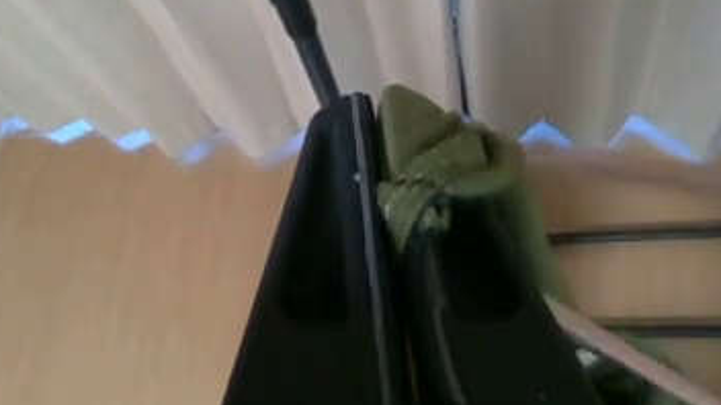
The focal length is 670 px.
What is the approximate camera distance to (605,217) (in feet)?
3.919

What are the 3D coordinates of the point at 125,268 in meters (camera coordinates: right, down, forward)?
(-0.477, 0.133, 1.338)

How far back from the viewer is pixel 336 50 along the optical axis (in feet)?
3.378

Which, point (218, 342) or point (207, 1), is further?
point (218, 342)

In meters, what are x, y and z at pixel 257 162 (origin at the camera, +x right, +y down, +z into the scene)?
(-0.216, -0.085, 1.368)

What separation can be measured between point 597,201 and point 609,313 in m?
0.200

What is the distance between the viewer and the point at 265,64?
3.687ft

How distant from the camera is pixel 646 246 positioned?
45.59 inches

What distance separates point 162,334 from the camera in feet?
4.165

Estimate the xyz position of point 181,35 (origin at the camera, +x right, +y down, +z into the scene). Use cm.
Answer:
(-27.9, -26.0, 100.1)

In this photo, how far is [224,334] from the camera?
4.085ft

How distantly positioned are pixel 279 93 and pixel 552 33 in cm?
49.6

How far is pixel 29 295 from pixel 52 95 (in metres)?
0.423

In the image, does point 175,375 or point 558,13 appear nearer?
point 558,13

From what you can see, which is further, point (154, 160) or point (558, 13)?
point (154, 160)

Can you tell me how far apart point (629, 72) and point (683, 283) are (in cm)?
36.3

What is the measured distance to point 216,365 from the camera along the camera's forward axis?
1.228 metres

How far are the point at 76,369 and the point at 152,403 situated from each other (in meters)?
0.182

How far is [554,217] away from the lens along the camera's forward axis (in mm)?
1218

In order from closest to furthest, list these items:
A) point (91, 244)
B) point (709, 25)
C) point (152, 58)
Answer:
point (709, 25) → point (152, 58) → point (91, 244)

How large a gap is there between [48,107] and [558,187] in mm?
1025

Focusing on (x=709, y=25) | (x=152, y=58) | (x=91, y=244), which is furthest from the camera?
(x=91, y=244)

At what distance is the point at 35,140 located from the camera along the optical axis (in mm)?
1505
